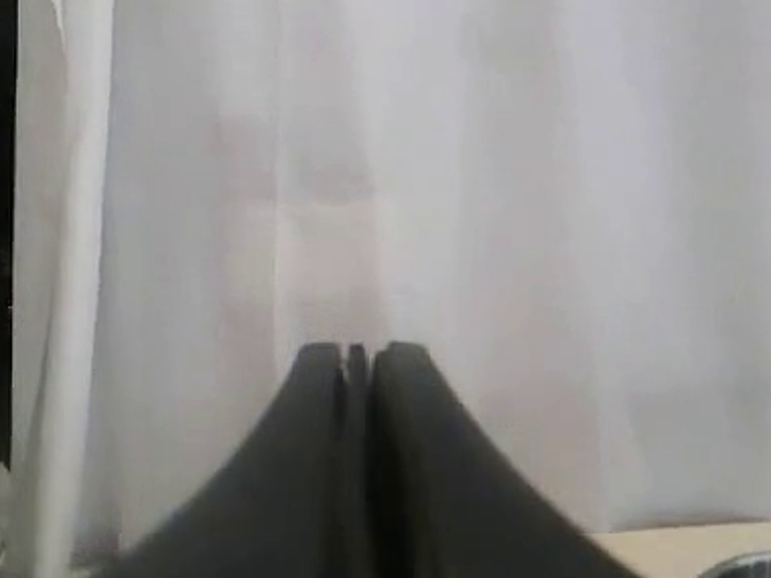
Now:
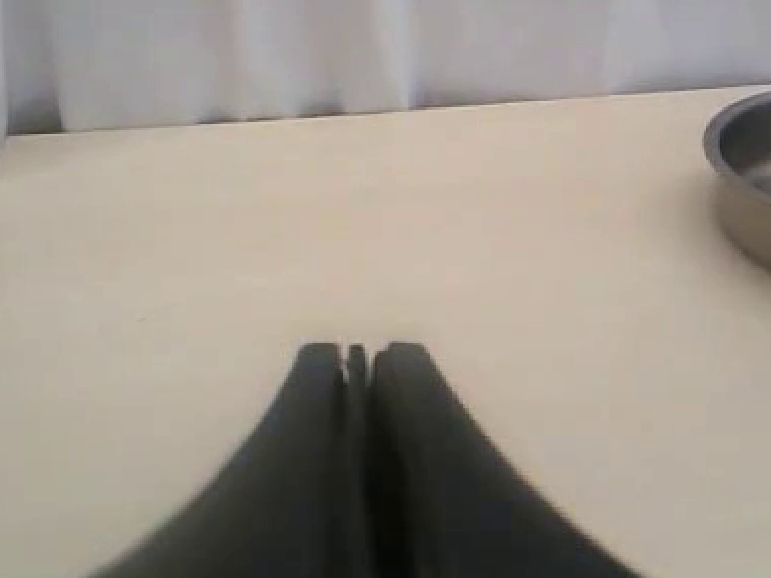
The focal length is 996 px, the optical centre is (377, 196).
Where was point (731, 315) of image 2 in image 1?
out of view
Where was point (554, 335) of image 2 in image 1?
out of view
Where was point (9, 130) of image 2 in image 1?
[73, 564]
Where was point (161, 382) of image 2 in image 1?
out of view
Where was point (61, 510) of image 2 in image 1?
out of view
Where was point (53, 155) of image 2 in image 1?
out of view
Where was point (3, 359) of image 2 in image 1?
out of view
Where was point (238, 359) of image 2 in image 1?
out of view
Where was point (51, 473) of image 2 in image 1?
out of view
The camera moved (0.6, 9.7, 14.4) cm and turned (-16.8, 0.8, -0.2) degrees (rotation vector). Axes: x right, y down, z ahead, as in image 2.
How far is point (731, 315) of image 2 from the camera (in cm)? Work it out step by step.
In image 1: out of view, so can't triangulate
Depth ~ 47.0 cm
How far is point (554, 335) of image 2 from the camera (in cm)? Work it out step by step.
In image 1: out of view, so can't triangulate
Depth ~ 46.5 cm
